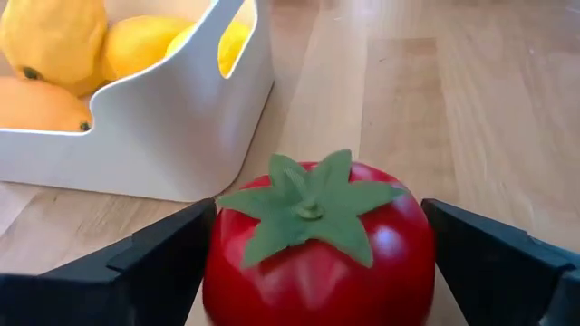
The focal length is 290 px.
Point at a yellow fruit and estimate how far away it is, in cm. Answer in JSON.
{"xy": [140, 36], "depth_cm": 17.7}
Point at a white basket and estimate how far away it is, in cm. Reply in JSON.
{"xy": [161, 149], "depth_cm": 11.9}
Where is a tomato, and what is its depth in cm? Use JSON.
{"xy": [309, 288], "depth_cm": 6.3}
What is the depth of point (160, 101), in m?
0.102
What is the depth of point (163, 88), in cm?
9.8
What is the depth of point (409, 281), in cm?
7.0
